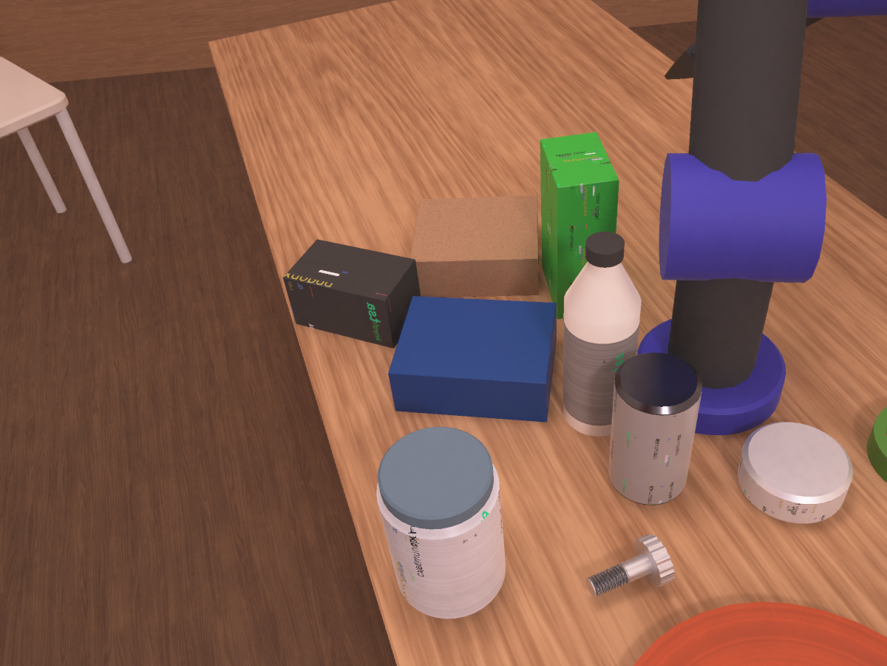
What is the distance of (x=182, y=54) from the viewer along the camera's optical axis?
2979 mm

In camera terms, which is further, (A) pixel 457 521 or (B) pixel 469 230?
(B) pixel 469 230

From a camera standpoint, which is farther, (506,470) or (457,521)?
(506,470)

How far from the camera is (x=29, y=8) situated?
2862 mm

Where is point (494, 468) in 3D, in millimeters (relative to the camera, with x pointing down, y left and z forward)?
(98, -37, 595)

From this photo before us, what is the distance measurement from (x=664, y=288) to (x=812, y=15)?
305 millimetres

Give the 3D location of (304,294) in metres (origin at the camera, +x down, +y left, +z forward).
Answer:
(-0.041, 0.147, 0.867)

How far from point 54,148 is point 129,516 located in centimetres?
160.8

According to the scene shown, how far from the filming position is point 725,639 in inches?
23.22

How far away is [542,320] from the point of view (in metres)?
0.80

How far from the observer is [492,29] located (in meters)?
1.44

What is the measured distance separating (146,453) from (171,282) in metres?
0.56

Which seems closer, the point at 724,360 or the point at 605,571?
the point at 605,571

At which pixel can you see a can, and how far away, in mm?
(794, 472), 662 mm

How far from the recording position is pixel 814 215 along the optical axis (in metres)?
0.60

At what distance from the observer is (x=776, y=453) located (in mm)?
677

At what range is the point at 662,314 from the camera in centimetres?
86.4

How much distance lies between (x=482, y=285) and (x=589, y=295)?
25.6 cm
